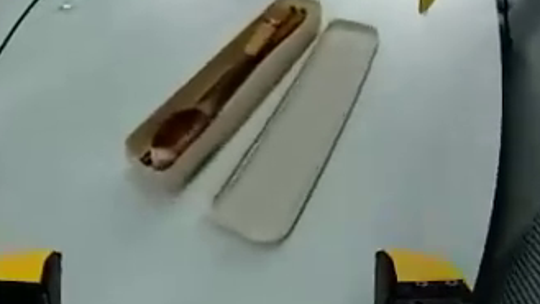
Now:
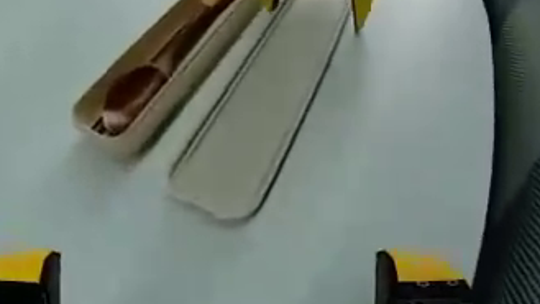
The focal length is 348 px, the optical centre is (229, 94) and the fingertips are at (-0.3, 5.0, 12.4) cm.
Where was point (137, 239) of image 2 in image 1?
[180, 259]
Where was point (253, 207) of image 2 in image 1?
[285, 231]
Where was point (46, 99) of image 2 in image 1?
[94, 130]
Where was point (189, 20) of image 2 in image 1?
[233, 66]
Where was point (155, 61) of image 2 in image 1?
[200, 104]
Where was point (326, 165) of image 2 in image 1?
[350, 194]
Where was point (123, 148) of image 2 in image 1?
[170, 181]
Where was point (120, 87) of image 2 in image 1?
[168, 127]
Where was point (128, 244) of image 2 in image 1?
[172, 264]
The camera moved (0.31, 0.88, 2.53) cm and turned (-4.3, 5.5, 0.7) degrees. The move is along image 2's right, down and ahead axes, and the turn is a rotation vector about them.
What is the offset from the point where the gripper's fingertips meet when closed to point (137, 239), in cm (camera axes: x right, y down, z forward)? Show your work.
In image 1: (180, 259)
Lens distortion: too large to triangulate
Depth ~ 17.1 cm
Right of the camera ~ -5.0 cm
Down from the camera ~ 7.7 cm
Offset = (right, down, depth) - fingertips = (-5.0, 7.7, 17.1) - (-0.3, 5.0, 12.4) = (-4.7, 2.7, 4.7) cm
Would the fingertips close on that exact spot? no
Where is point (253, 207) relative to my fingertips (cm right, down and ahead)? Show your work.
In image 1: (285, 231)
Lens distortion: small
Corrected for the turn = (285, 231) rotated by (4.3, -5.5, -0.7) degrees = (252, 200)
Disparity in y = 200 - 207 = -7 px, too small to triangulate
Depth ~ 17.6 cm
Right of the camera ~ 1.3 cm
Down from the camera ~ 5.9 cm
Offset = (right, down, depth) - fingertips = (1.3, 5.9, 17.6) - (-0.3, 5.0, 12.4) = (1.6, 0.9, 5.2) cm
Would the fingertips close on that exact spot? no
